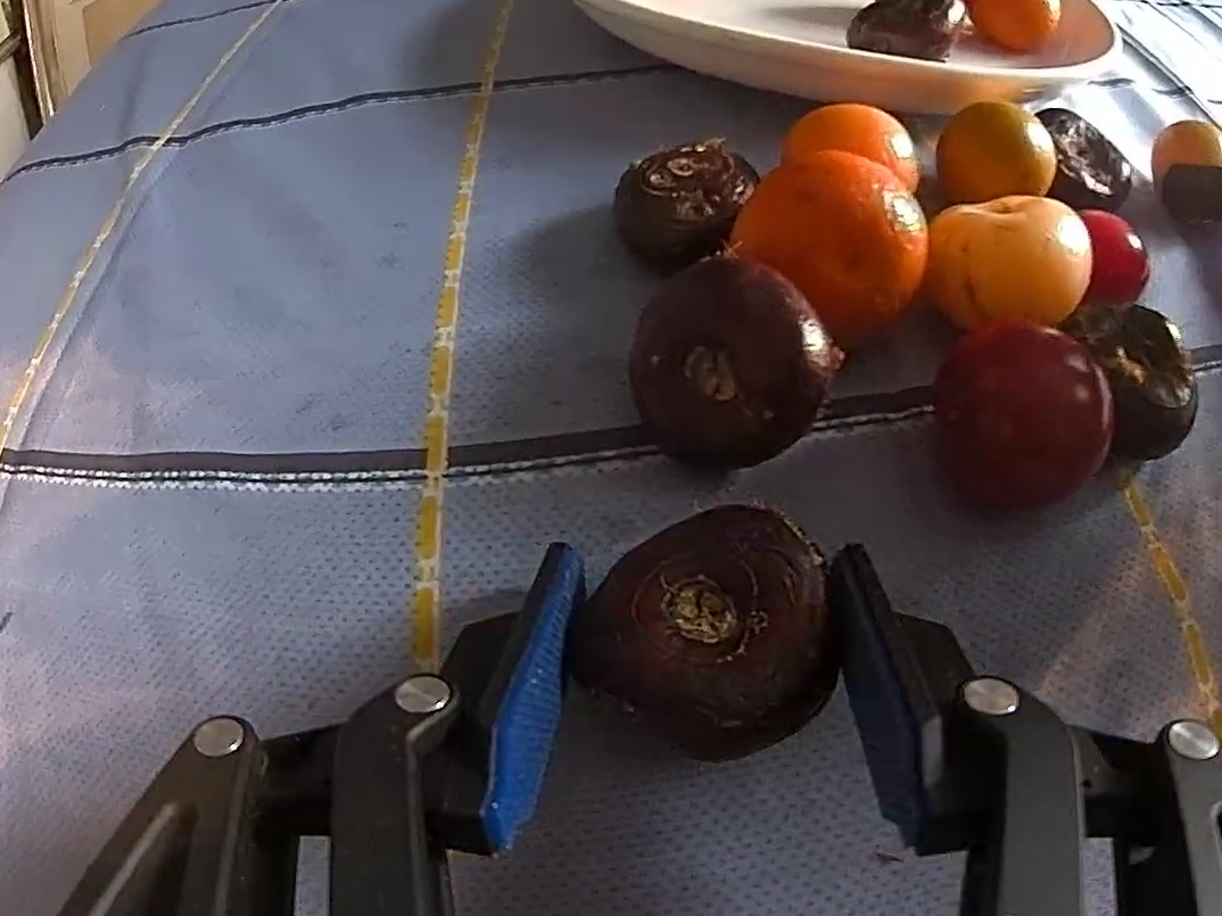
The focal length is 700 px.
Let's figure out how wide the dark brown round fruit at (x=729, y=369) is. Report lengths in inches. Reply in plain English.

Best guess: 1.5 inches.

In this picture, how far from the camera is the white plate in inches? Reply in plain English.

Estimated at 10.9 inches.

